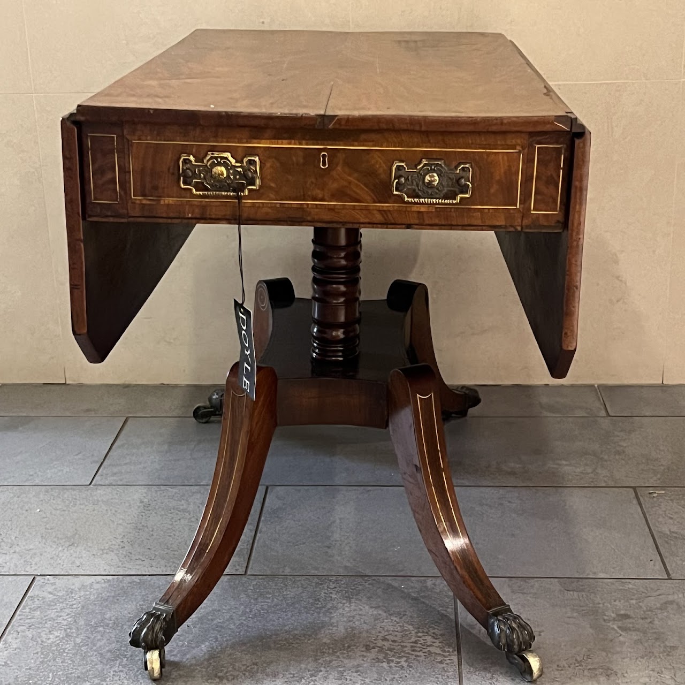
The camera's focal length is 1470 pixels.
How far are the mahogany table top at x=335, y=81 and the tag string at x=240, y=246 from each other?
Options: 0.14 meters | 0.04 meters | 0.07 meters | 0.29 meters
Answer: 0.29 meters
Would the curved sabre leg at x=446, y=512 make it through a 0.04 meters-wide passage?
Options: Yes | No
Answer: No
Estimate the actual length of the brass paw foot at x=154, y=637.
Options: 0.09 meters | 0.14 meters
Answer: 0.09 meters
Teleop here, how wide is the brass paw foot at x=154, y=637 so I can set the jaws?
Options: 0.03 meters | 0.05 meters
Answer: 0.05 meters
Sanity check: how long is the tag string really?
Options: 0.30 meters | 0.13 meters | 0.20 meters | 0.08 meters
Answer: 0.13 meters
What would a ruler say the table drawer at x=340, y=177 is, lengthwise?
Options: 0.12 meters | 0.19 meters | 0.32 meters | 0.53 meters
Answer: 0.53 meters
